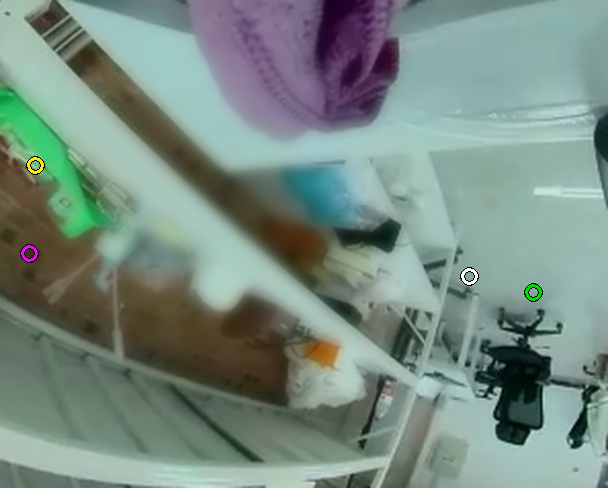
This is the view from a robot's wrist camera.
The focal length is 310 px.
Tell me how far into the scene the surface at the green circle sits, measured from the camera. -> About 217.9 centimetres
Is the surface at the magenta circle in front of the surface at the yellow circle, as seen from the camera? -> Nope
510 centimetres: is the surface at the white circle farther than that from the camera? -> Nope
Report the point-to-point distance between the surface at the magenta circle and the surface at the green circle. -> About 303.9 centimetres
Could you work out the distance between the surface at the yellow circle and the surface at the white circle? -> About 264.8 centimetres
